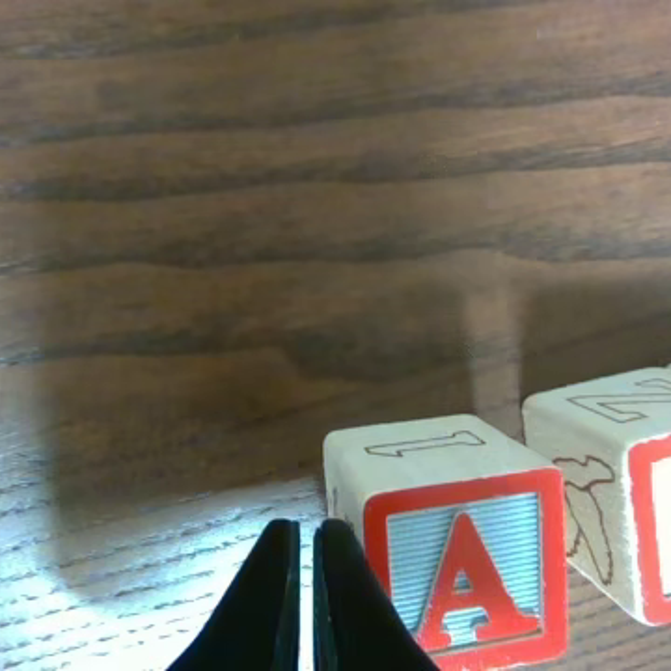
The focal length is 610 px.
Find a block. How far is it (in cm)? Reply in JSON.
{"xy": [444, 494], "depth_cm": 8.3}
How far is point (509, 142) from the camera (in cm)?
10.8
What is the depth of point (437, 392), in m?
0.112
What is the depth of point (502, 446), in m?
0.095
